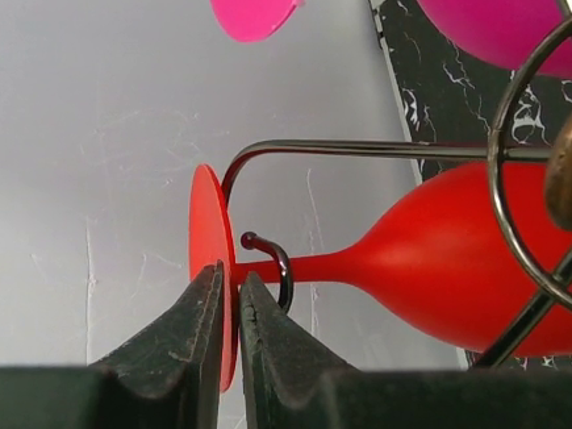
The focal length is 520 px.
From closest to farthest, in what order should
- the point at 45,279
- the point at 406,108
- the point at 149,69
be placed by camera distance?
the point at 45,279 → the point at 149,69 → the point at 406,108

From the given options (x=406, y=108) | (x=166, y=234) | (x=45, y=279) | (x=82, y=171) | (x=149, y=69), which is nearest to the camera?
(x=45, y=279)

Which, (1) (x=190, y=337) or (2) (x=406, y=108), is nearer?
(1) (x=190, y=337)

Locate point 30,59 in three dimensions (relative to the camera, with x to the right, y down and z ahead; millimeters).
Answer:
(-190, -115, 366)

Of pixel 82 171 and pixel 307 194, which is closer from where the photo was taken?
pixel 82 171

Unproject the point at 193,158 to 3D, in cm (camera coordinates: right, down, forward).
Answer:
(-7.7, -4.6, 42.3)

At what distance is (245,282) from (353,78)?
0.459 m

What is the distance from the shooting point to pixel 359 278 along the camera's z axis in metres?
0.198

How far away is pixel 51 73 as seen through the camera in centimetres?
37.2

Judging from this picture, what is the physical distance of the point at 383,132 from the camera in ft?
1.839

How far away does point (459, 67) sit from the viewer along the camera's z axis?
48.5 centimetres

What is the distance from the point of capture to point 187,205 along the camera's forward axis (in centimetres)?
40.9

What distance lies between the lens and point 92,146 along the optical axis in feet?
1.235

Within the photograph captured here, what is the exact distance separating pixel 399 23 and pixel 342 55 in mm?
65

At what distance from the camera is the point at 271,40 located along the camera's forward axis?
1.667 ft

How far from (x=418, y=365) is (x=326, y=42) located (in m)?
0.339

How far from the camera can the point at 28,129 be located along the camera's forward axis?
352 mm

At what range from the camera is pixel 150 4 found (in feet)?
1.439

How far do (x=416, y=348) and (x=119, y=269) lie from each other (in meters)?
0.296

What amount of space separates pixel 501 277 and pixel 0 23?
1.224 ft

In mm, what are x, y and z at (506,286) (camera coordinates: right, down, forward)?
(71, 23, 174)

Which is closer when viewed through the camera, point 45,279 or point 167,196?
point 45,279

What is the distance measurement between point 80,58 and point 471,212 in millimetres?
328
